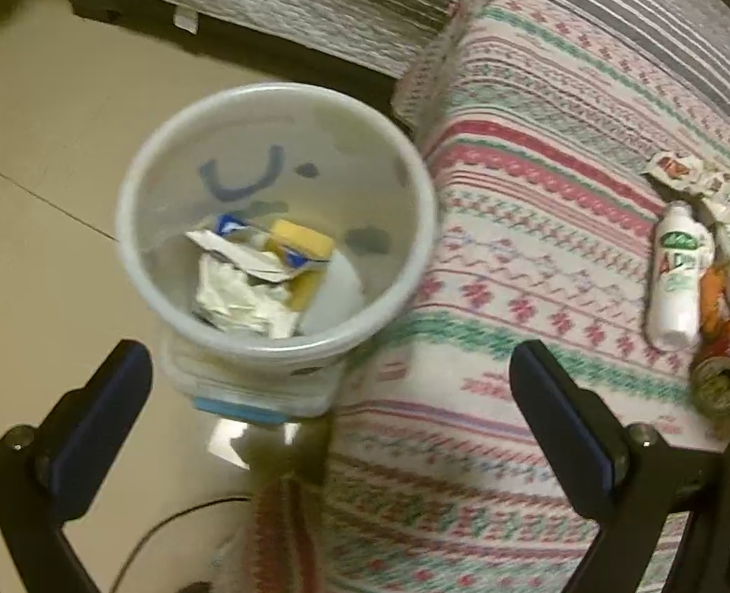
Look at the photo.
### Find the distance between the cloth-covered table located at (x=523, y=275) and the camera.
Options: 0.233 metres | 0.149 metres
0.233 metres

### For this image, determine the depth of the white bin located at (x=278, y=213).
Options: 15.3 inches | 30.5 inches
15.3 inches

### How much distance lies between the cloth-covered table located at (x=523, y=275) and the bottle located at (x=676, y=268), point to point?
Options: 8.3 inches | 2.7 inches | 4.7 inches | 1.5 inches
4.7 inches

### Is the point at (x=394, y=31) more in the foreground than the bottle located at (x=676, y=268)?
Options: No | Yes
No

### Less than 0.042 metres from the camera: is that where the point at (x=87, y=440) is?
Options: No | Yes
No

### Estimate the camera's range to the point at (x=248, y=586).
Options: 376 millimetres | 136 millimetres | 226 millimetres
226 millimetres

